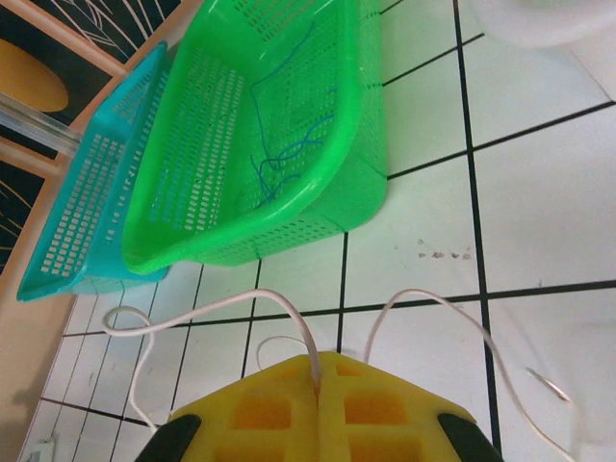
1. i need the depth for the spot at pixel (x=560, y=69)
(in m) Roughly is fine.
around 0.23 meters
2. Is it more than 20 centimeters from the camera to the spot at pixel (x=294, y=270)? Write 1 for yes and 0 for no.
1
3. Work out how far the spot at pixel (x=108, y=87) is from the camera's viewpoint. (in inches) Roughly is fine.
around 26 inches
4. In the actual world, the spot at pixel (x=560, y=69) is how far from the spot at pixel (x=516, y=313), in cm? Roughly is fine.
around 15 centimeters
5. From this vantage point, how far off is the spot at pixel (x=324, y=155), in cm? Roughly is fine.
around 20 centimeters
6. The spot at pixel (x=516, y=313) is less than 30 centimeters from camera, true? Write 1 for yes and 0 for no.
1
